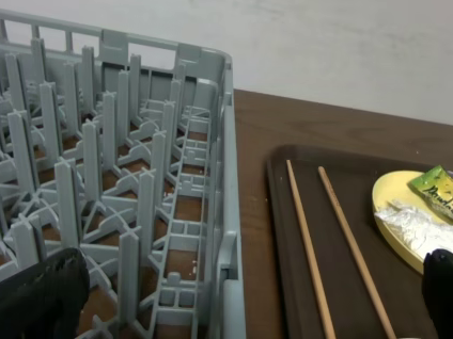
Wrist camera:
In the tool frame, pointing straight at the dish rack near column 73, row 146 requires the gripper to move down.
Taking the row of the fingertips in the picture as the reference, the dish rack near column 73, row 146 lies above it.
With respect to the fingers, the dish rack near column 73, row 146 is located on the left.
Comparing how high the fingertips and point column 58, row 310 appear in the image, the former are higher.
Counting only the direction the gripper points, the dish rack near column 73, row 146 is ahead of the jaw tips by 26.3 centimetres.
